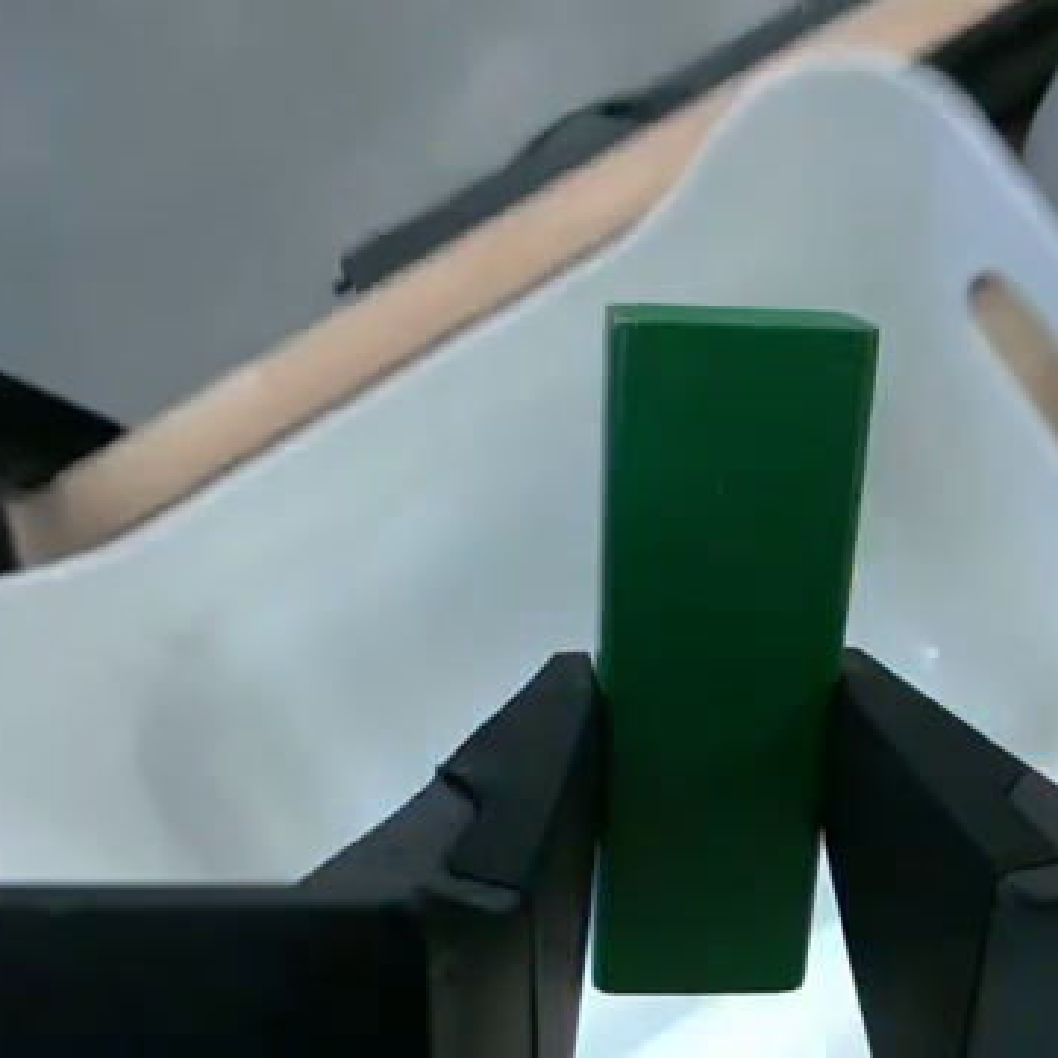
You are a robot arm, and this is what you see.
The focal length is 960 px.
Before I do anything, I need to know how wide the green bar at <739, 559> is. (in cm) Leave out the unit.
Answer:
2.3
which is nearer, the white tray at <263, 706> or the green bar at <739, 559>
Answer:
green bar
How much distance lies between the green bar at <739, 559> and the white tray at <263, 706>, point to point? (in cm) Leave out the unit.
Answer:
14.6
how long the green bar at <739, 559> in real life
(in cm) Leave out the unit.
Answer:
7.0
